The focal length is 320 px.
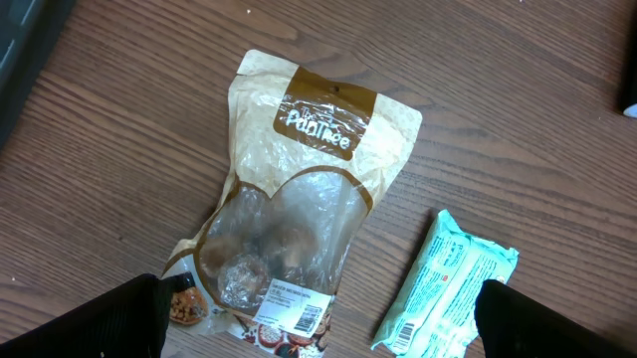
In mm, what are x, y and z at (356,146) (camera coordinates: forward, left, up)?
(259, -29, 26)

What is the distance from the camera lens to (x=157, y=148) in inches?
10.31

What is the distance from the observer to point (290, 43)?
0.270 metres

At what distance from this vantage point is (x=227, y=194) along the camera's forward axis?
0.797 feet

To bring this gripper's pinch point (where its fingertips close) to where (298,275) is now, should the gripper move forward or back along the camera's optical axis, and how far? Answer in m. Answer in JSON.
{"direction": "forward", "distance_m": 0.142}

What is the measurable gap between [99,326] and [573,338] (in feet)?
0.319

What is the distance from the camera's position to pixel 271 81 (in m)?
0.248

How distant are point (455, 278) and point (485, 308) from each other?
7.18 inches

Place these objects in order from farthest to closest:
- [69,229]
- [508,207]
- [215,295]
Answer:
1. [508,207]
2. [69,229]
3. [215,295]

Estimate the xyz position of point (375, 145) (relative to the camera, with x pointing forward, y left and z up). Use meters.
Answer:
(0.262, -0.045, 0.027)

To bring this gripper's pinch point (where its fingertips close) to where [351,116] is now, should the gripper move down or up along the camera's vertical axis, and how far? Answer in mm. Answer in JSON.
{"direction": "up", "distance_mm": 83}

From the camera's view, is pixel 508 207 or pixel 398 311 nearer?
pixel 398 311

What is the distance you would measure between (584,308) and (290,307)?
27.2 cm

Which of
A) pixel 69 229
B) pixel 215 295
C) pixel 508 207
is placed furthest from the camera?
pixel 508 207

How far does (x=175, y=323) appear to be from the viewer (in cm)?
23.4

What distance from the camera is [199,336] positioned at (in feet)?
0.873

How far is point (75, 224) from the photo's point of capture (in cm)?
25.7

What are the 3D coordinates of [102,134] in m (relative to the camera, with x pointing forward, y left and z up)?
(0.258, 0.176, 0.036)

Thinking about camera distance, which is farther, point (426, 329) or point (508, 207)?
point (508, 207)

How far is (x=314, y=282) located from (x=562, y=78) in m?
0.285

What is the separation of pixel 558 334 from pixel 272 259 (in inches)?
7.43

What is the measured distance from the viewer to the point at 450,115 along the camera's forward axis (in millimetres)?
281

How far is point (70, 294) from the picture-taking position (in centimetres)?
25.8

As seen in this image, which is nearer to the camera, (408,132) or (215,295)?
(215,295)

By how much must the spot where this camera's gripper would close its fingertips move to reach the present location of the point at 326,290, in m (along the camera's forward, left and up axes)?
(0.149, -0.006, -0.050)

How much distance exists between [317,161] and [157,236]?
144mm

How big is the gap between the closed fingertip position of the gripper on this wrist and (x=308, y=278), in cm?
15.0
